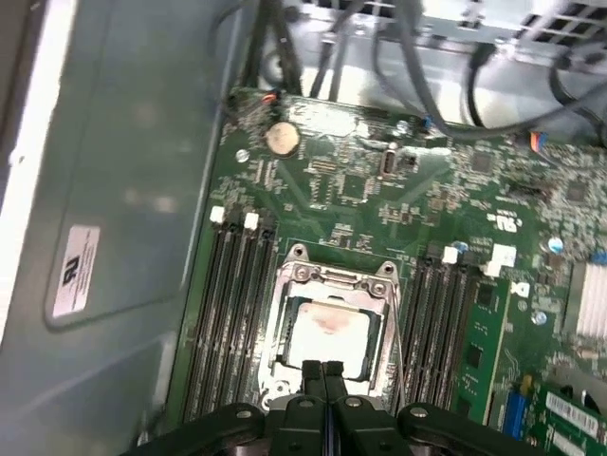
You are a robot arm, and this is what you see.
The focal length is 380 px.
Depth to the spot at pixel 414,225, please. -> The distance from the camera to the spot at pixel 414,225 comes out to 229 mm.
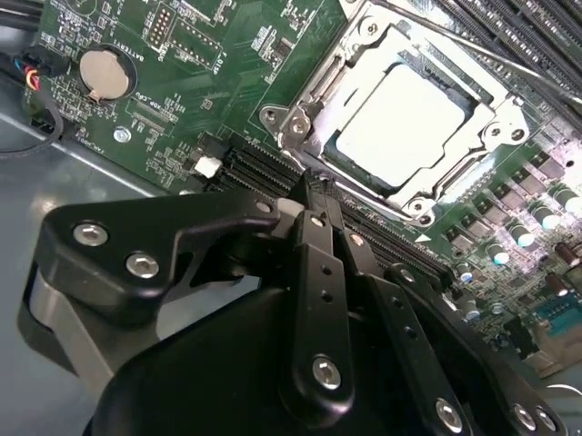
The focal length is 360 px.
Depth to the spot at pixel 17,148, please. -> The distance from the camera to the spot at pixel 17,148 comes out to 152 mm.
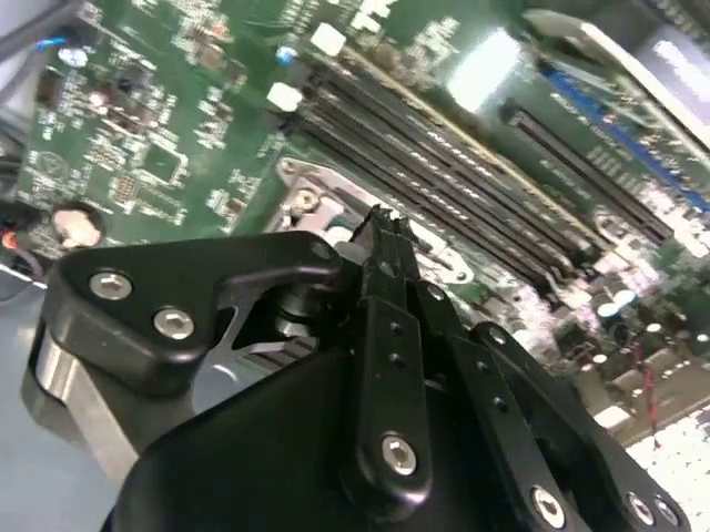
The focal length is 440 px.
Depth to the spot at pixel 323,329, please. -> The distance from the camera to the spot at pixel 323,329 comes out to 112 mm.
